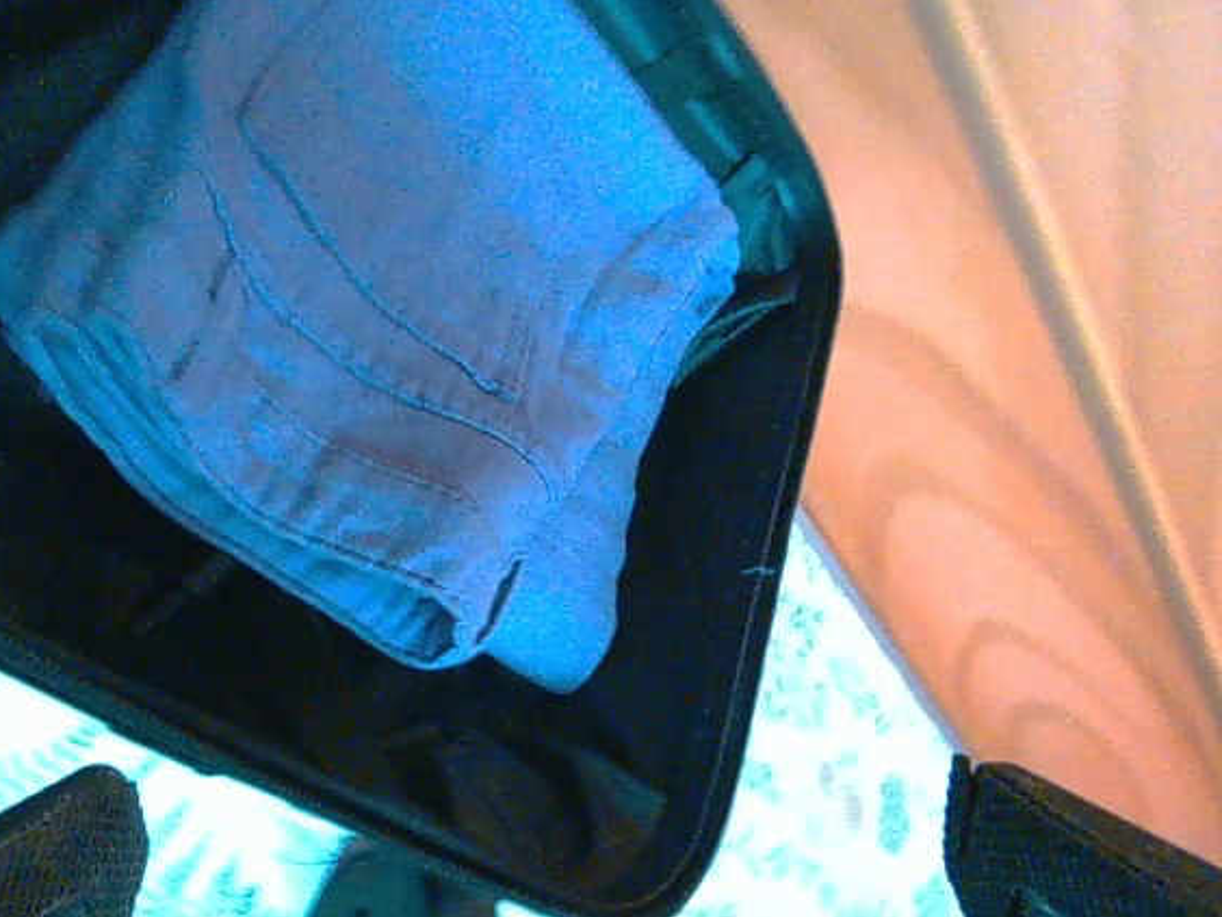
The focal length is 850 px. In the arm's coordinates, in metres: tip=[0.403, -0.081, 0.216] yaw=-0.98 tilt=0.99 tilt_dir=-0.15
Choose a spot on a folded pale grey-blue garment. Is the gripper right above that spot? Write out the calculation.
Folded pale grey-blue garment: pixel (378, 324)
Going straight down, the gripper lands at: (185, 760)
Error right in the image ≈ 0.073 m
Error up in the image ≈ 0.129 m
Image right, in the arm's axes = (cos(yaw), sin(yaw)) = (cos(-0.98), sin(-0.98)) = (0.557, -0.830)
Image up, in the arm's axes = (-sin(yaw), cos(yaw)) = (0.830, 0.557)
Move = error right × image right + error up × image up = 0.073 × (0.557, -0.830) + 0.129 × (0.830, 0.557) = (0.148, 0.011) m
Goal = tip + move = (0.403, -0.081) + (0.148, 0.011) = (0.551, -0.070) m
Distance to move = √(0.148² + 0.011²) = 0.148 m
Lined up (within 0.02 m)? 0.148 ≥ 0.02, so no
